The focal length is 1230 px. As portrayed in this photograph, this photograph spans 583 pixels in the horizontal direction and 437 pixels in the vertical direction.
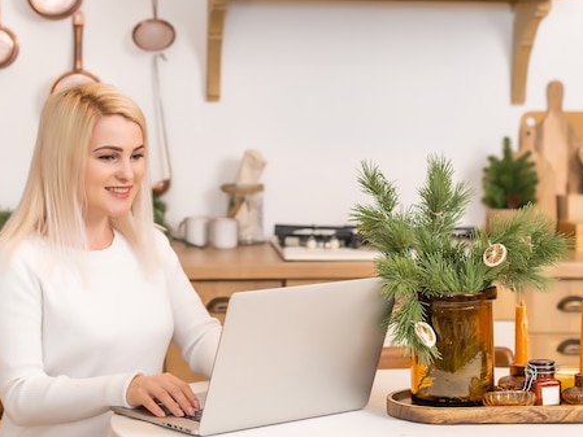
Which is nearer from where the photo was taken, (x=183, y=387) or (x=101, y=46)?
(x=183, y=387)

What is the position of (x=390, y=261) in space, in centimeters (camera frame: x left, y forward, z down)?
(-14, 178, 6)

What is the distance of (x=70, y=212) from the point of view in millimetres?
2064

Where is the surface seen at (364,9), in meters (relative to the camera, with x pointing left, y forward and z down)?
(-0.22, 3.76, -0.64)

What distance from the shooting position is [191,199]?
12.3ft

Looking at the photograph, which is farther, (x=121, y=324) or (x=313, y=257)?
(x=313, y=257)

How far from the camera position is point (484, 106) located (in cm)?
381

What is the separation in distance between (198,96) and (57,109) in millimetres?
1669

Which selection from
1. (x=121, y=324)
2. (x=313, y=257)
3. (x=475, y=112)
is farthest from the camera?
(x=475, y=112)

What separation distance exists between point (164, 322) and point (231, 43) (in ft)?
5.65

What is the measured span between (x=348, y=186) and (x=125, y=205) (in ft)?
5.70

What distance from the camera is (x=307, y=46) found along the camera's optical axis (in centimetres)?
375

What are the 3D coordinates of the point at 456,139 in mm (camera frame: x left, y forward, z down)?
(-514, 3806, -247)

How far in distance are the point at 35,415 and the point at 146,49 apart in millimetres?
1949

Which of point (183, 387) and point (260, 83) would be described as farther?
point (260, 83)

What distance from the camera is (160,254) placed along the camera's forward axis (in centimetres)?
224

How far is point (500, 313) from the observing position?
3253mm

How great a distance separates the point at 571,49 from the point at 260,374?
96.4 inches

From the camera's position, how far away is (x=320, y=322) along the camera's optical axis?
68.0 inches

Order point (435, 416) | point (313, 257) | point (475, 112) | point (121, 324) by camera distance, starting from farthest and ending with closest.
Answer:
point (475, 112)
point (313, 257)
point (121, 324)
point (435, 416)

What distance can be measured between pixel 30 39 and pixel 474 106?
53.8 inches

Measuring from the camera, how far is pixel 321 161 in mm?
3772

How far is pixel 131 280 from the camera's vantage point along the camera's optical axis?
2.14 metres
